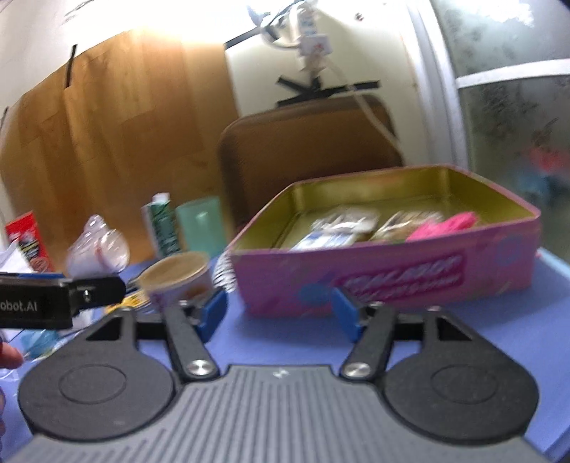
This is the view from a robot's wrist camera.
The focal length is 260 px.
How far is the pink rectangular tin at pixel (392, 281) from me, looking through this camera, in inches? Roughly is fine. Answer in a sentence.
Looking through the camera, the pink rectangular tin at pixel (392, 281) is about 7 inches away.
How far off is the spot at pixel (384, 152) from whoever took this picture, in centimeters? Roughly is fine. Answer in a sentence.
From where the picture was taken, the spot at pixel (384, 152) is about 50 centimeters away.
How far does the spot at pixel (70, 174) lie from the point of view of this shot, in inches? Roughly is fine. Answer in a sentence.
The spot at pixel (70, 174) has a depth from the camera of 20 inches.
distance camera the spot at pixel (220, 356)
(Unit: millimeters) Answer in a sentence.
The spot at pixel (220, 356) has a depth from the camera of 192 millimeters.
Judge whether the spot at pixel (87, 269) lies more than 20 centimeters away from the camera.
yes
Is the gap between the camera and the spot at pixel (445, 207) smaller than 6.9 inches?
no
